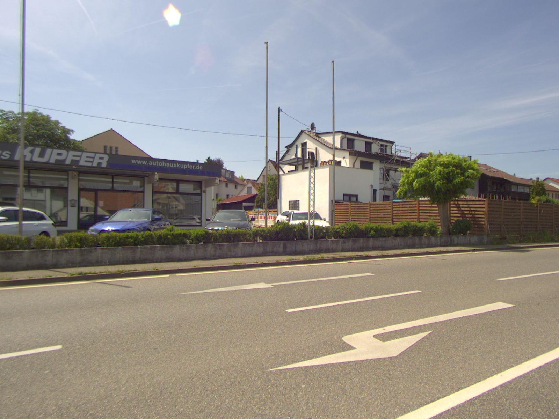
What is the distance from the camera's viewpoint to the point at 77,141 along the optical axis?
3910cm

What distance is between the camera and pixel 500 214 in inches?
708

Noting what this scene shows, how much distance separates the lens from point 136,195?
879 inches

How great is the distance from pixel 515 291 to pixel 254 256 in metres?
6.38

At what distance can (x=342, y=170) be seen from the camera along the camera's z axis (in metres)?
27.5

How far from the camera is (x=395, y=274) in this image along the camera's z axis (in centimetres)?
830

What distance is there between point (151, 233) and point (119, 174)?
12.7m

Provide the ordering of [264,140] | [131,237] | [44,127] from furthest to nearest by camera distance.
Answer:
[44,127], [264,140], [131,237]

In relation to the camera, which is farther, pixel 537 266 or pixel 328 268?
pixel 537 266

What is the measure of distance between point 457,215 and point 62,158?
2017cm

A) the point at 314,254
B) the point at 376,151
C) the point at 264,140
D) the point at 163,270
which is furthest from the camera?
the point at 376,151

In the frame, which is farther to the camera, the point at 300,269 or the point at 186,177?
the point at 186,177

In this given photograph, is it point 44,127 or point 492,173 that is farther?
point 492,173

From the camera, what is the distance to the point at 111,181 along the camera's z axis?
20.4m

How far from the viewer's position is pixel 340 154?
105 feet

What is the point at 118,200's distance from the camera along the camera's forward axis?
77.5 feet

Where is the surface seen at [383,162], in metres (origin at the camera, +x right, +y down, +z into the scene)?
(11.04, -4.83, 36.86)

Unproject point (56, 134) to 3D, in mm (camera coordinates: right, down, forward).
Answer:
(-24385, -7848, 37349)

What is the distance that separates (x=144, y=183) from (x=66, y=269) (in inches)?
557

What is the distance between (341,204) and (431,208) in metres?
7.19

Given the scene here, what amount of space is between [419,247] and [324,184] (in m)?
13.9

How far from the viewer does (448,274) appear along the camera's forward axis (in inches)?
328

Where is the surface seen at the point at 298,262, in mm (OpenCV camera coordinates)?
(536, 1479, 9968)
